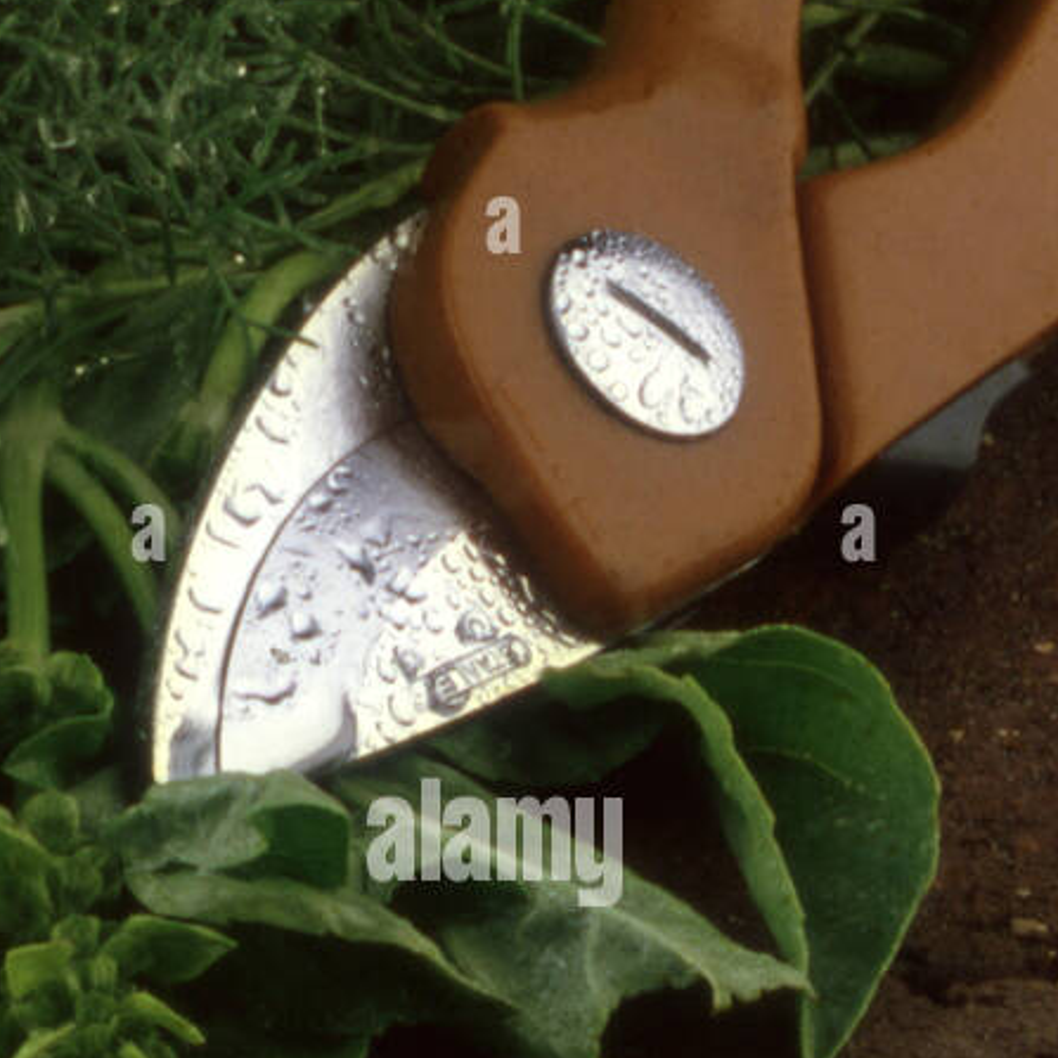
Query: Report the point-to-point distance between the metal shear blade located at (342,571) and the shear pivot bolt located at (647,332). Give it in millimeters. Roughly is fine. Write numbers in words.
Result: forty-eight millimetres
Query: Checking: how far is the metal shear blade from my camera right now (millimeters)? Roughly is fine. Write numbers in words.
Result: five hundred eighty-four millimetres
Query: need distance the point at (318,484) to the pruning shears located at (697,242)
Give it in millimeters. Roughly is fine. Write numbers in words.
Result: fifty-nine millimetres
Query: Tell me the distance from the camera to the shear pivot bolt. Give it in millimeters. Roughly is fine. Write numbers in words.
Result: five hundred ninety-four millimetres
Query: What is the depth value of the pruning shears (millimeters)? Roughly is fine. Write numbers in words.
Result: six hundred five millimetres
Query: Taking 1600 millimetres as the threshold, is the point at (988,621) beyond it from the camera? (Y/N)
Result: N
